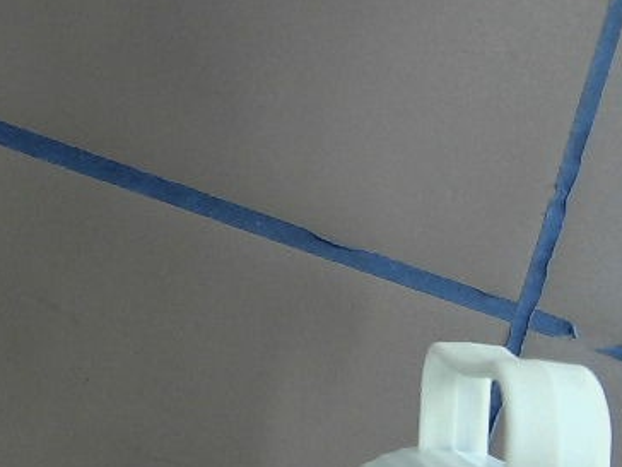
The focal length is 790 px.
Does the surface at (369, 247) fall at a range of less than 7 inches from the camera?
no
From the camera, how far is the surface at (340, 76)?
14.6 inches
what's the real distance the surface at (525, 147) to the surface at (369, 247)
3.5 inches
